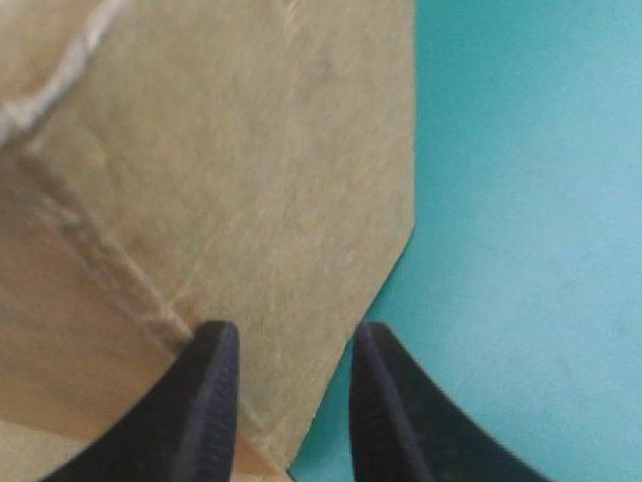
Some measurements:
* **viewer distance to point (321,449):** 23.8 cm
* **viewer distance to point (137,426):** 8.3 cm
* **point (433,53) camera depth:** 27.3 cm
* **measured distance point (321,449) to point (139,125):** 18.0 cm
